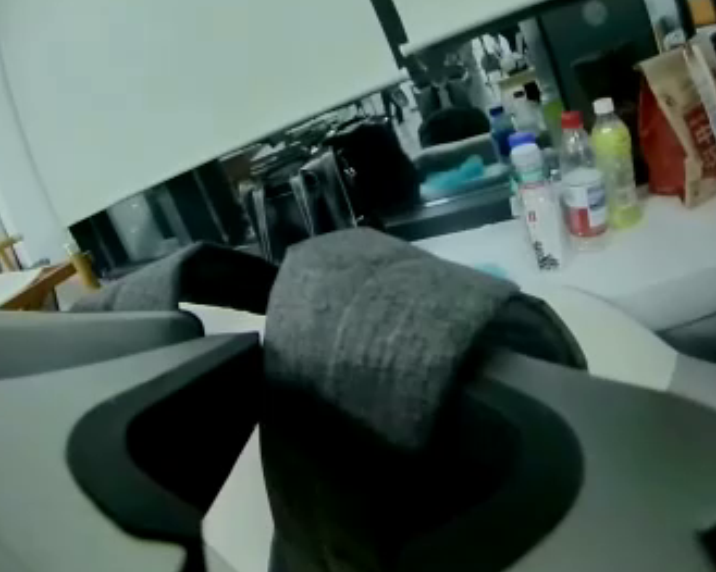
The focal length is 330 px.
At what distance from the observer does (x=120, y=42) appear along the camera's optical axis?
57.7 cm

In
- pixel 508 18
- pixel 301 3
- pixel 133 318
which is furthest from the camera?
pixel 301 3

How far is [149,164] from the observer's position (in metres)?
0.776

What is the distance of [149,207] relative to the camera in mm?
1347

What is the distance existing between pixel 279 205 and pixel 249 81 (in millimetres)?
274

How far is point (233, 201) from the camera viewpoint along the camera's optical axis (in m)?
1.100

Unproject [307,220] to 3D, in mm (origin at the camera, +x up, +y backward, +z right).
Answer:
(114, -576, -89)

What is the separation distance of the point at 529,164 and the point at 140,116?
927mm

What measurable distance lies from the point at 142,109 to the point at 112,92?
0.156 metres

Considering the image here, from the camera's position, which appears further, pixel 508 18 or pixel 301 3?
pixel 301 3

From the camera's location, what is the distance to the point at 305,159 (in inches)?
22.39

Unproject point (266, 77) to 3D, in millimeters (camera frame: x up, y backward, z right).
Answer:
(405, -542, -180)

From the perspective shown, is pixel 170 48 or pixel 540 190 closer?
pixel 540 190

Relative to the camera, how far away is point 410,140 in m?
0.946

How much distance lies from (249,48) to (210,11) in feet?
0.451

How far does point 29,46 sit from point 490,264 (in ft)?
5.745

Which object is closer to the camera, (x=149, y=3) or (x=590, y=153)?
(x=590, y=153)

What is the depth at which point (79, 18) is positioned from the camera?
563 millimetres

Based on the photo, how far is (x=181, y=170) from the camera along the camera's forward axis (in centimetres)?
74.8

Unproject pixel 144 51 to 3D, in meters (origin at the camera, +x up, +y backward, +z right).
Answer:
(0.557, -0.575, -0.540)

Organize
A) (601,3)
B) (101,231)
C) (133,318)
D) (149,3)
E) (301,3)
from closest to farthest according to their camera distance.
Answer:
(133,318) → (301,3) → (149,3) → (601,3) → (101,231)

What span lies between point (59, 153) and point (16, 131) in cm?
47.7

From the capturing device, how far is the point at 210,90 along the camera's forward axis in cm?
59.2
